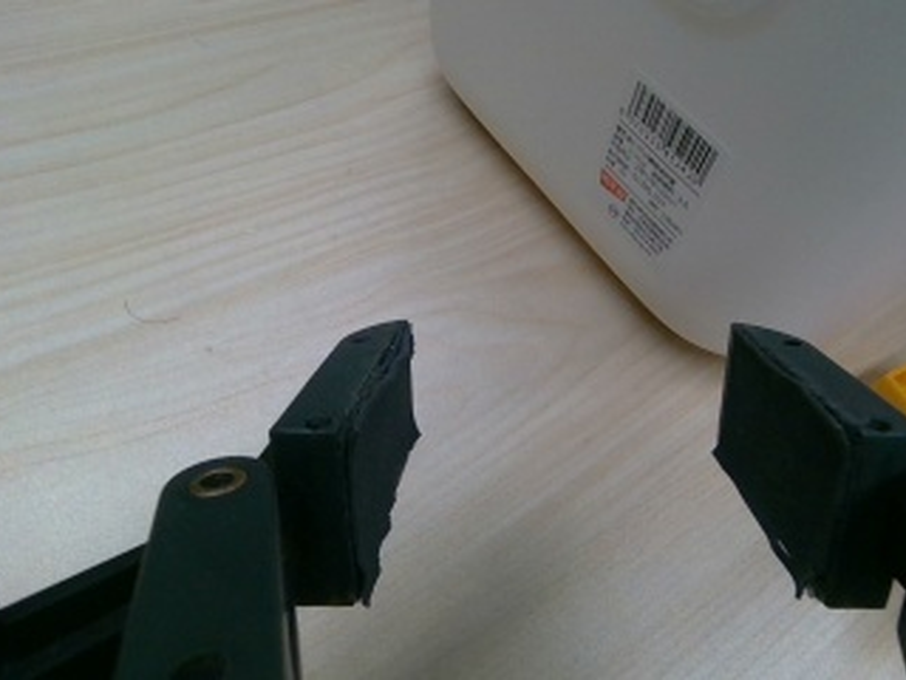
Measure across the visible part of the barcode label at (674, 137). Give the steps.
True span ≈ 2.4 cm
Endpoints: (631, 94), (710, 172)
Apparent span = √((710 - 631)² + (172 - 94)²) = 111 px
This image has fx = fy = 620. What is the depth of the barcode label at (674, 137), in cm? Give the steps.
Depth = focal length × true span / apparent span = 620 × 2.4 / 111 = 13.4 cm
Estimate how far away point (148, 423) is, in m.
0.14
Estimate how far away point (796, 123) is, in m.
0.11
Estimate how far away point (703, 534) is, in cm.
14.5
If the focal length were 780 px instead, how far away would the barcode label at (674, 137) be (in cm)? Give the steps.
Depth = focal length × true span / apparent span = 780 × 2.4 / 111 = 16.9 cm
